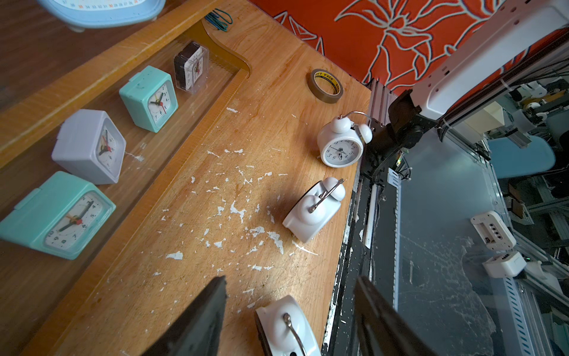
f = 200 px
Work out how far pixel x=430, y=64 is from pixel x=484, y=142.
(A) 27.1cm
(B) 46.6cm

B

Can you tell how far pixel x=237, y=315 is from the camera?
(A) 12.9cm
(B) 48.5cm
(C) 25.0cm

C

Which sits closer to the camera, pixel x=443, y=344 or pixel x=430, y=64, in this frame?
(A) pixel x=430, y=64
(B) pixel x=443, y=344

B

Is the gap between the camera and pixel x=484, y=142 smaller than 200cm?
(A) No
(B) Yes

B

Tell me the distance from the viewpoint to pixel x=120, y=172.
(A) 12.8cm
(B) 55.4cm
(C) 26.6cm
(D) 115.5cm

C

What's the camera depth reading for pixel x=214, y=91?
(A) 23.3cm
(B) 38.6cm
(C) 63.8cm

B

